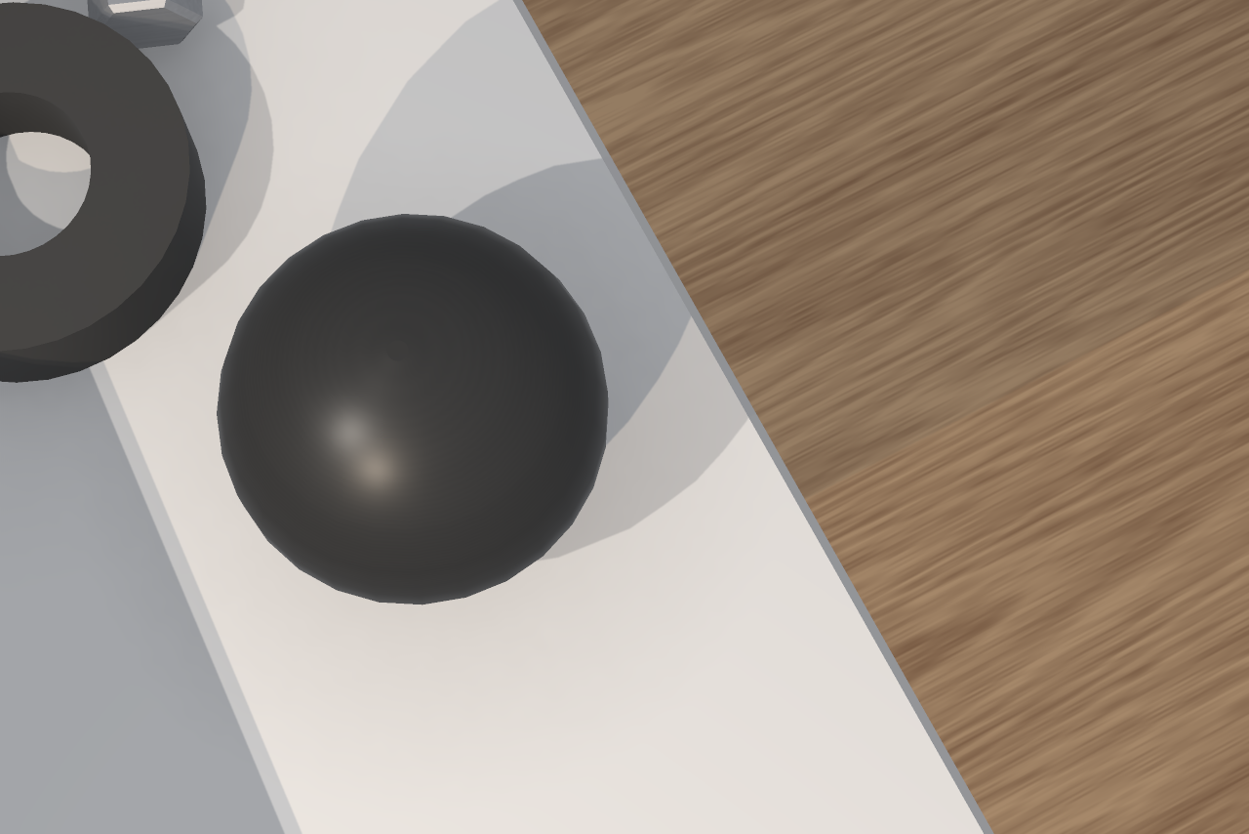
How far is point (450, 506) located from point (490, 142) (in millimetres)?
103

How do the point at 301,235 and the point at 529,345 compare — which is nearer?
the point at 529,345

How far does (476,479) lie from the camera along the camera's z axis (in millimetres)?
408

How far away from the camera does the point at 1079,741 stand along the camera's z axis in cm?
137.5

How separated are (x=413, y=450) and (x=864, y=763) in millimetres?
107

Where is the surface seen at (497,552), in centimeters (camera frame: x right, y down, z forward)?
(-2.1, 2.2, 41.8)

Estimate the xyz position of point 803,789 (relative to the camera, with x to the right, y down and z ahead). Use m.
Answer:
(0.032, 0.066, 0.452)

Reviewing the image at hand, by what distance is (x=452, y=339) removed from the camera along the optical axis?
16.00 inches

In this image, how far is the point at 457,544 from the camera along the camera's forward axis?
16.27 inches

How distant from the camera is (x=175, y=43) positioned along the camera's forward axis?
490mm

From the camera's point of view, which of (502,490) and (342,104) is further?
(342,104)

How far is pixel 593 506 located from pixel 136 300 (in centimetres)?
9.1

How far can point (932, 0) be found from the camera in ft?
4.908

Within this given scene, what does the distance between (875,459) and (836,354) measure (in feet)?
0.211

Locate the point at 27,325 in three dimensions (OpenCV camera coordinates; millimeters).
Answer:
(-107, -16, 456)

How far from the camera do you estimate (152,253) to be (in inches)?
18.11

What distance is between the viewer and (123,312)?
461mm

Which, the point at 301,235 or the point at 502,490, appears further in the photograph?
the point at 301,235

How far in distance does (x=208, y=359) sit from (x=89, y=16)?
2.76 inches

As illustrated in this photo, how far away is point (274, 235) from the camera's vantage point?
48.1cm

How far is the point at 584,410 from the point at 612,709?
0.209 ft
